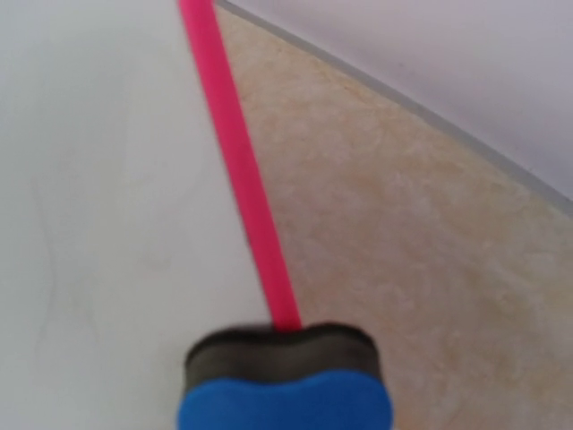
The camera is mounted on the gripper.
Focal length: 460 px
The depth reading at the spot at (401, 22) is 38.7 centimeters.
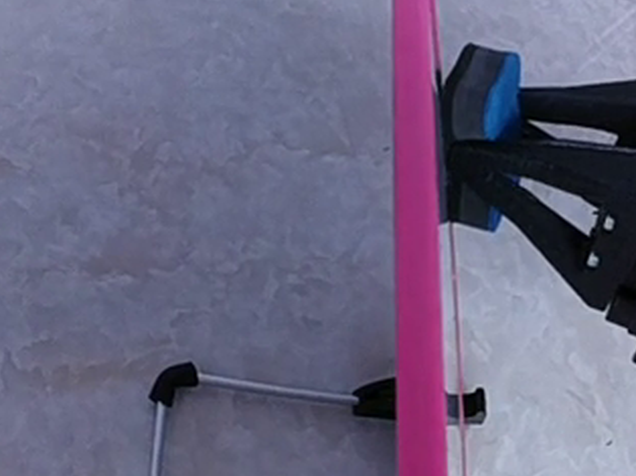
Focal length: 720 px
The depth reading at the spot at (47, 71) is 36.4 centimeters.
